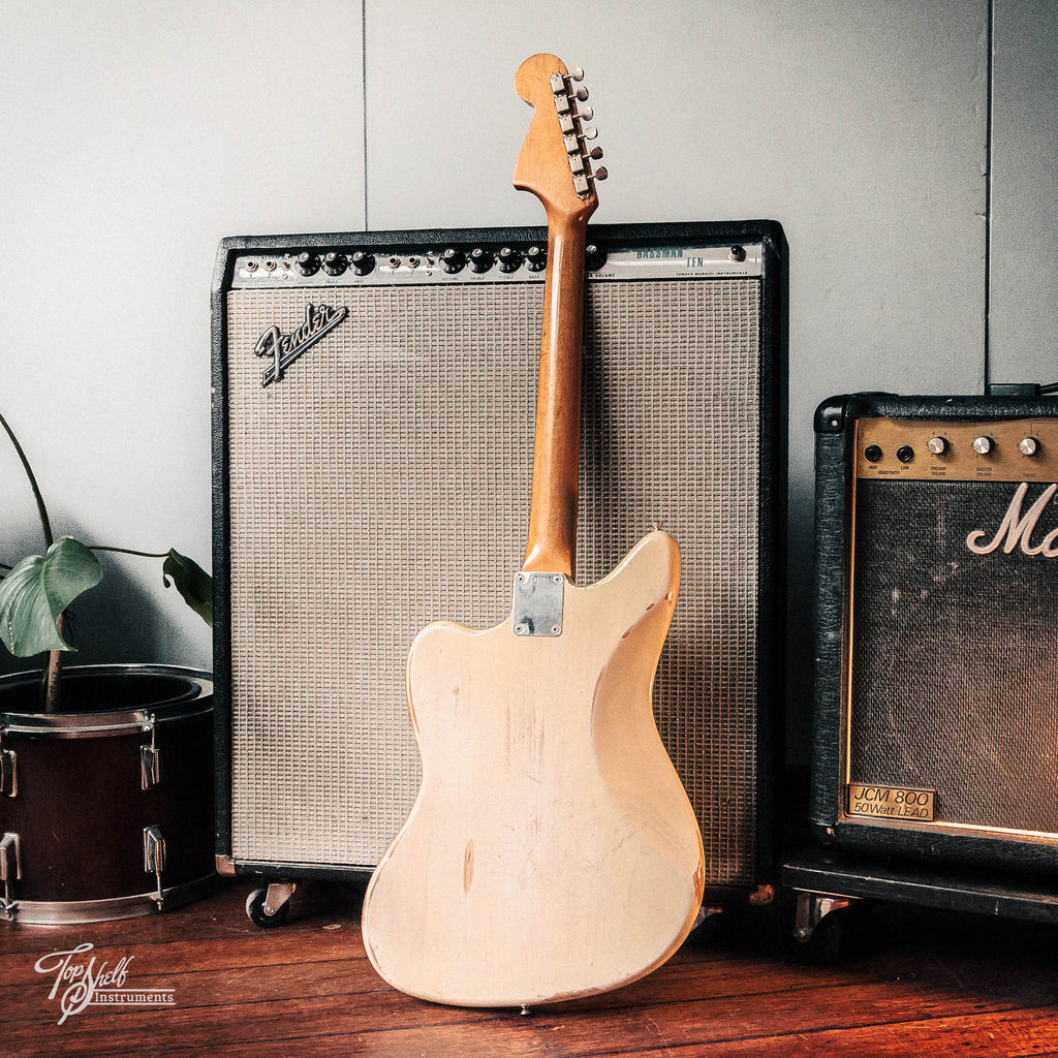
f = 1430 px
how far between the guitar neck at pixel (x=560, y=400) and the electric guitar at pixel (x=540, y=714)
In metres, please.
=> Approx. 0.36m
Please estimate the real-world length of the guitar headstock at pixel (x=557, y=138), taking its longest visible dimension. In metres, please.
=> Approx. 0.19m
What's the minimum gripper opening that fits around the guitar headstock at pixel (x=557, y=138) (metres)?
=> Approx. 0.09m
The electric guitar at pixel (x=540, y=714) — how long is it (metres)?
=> Approx. 1.01m
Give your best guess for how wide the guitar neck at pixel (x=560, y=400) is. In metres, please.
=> Approx. 0.05m
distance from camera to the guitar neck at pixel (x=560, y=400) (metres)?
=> Approx. 1.64m
